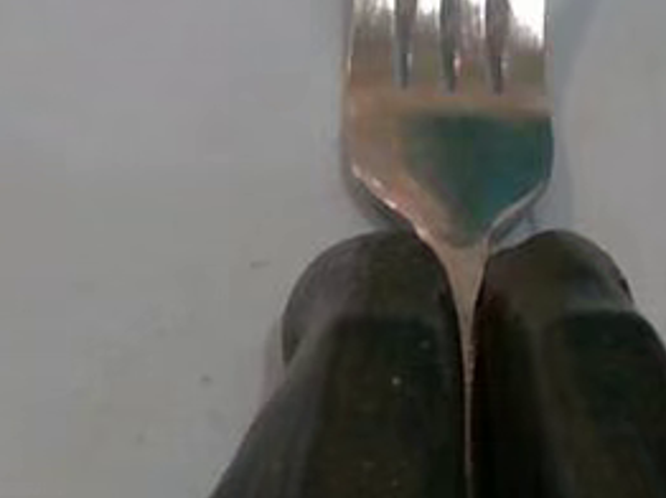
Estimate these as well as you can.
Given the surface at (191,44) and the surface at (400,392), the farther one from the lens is the surface at (191,44).
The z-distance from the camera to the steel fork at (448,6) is 0.126 m.
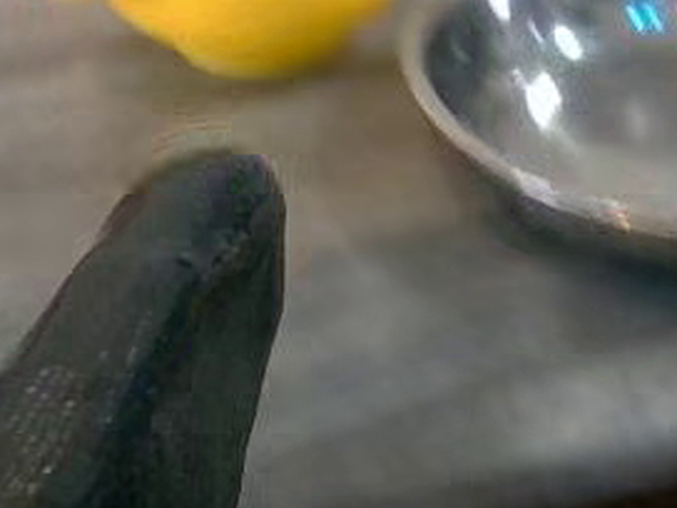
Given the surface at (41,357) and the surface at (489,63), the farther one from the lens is the surface at (489,63).
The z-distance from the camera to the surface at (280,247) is 0.105 m.
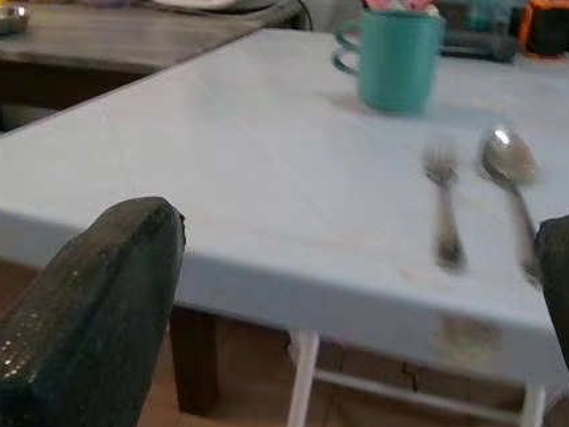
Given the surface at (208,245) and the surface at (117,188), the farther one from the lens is the surface at (117,188).
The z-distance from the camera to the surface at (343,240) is 0.309 m.
